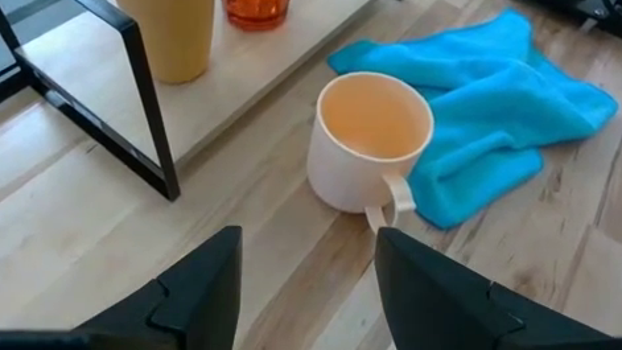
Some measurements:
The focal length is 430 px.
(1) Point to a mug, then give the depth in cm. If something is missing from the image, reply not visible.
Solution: (366, 143), 38.8 cm
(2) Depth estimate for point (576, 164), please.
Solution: 44.1 cm
